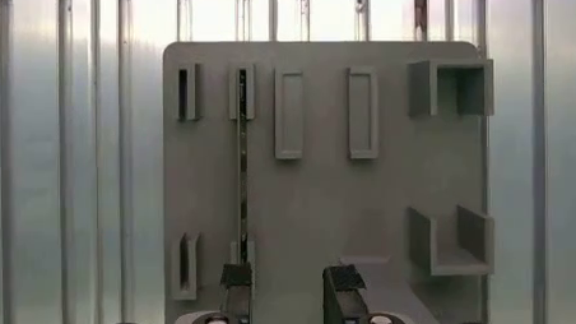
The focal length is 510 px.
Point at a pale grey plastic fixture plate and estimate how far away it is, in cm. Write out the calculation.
Location: (365, 130)
Endpoints: (166, 207), (482, 207)
Apparent size = 482 − 166 = 316 px
True size ≈ 20.7 cm
Distance from the camera = focal length × true size ÷ apparent size = 510 × 20.7 ÷ 316 = 33.4 cm
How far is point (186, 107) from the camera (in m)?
0.312
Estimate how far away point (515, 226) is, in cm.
33.7
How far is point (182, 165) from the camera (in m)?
0.329
